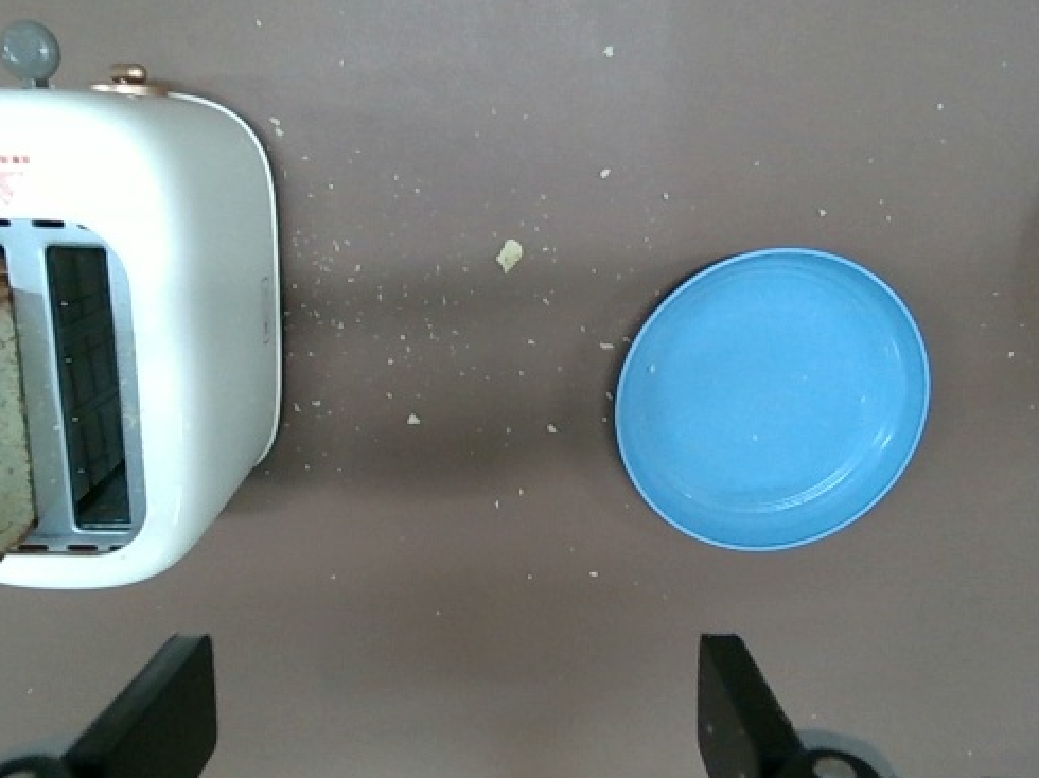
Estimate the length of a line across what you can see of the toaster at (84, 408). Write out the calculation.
Real span ≈ 21.7 cm
Edge pixels: (63, 89), (96, 586)
Span in the image = √((96 − 63)² + (586 − 89)²) = 498 px
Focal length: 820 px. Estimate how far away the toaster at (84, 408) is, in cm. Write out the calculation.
Depth = focal length × real span ÷ span in the image = 820 × 21.7 ÷ 498 = 35.7 cm
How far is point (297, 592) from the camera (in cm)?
55.9
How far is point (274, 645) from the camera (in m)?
0.569
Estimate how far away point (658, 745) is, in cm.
60.2
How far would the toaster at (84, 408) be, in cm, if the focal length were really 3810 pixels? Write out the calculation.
Depth = focal length × real span ÷ span in the image = 3810 × 21.7 ÷ 498 = 166.0 cm
